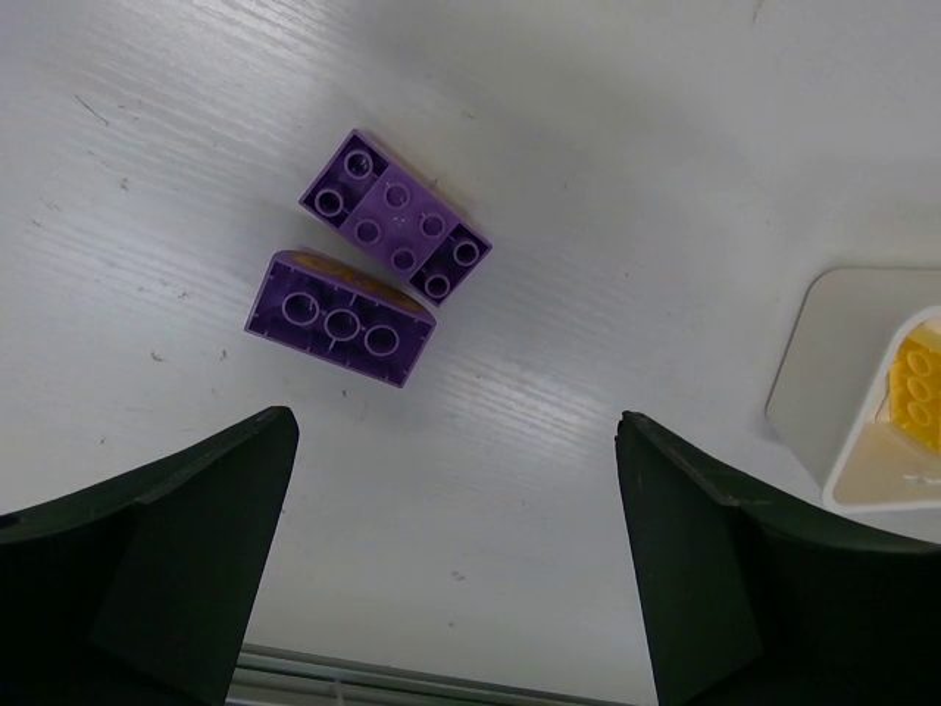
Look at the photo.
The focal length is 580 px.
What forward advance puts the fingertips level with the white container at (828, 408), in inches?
2.3 in.

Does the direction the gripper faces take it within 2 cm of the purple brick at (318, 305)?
No.

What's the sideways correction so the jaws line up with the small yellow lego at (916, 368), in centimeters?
Right: 21.5 cm.

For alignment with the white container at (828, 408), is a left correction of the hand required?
No.

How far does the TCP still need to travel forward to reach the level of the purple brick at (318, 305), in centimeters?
6.6 cm.

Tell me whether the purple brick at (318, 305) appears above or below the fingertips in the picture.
Above.

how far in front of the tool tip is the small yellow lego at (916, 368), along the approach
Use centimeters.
8.7 cm.

